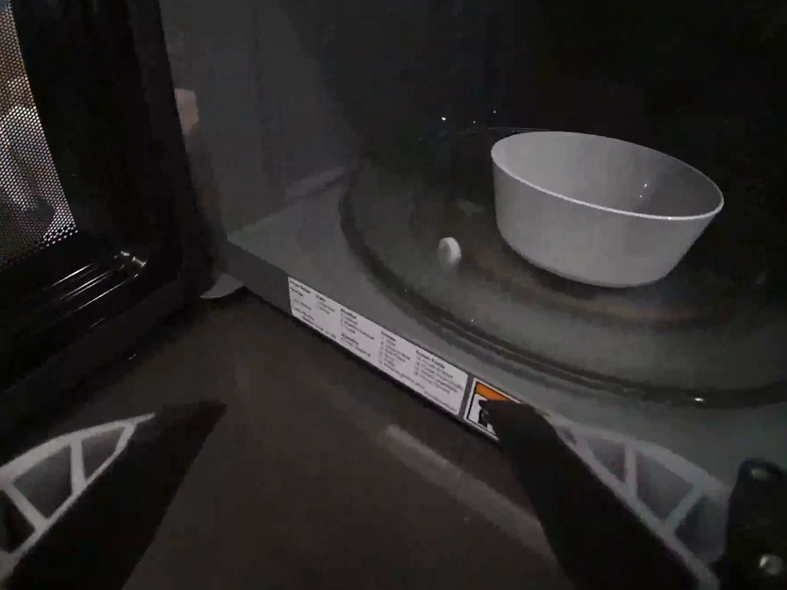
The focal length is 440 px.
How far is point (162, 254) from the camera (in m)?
0.244
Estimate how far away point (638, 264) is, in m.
0.189
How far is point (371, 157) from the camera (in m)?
0.351
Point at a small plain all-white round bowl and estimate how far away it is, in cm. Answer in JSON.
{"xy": [601, 211], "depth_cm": 17.3}
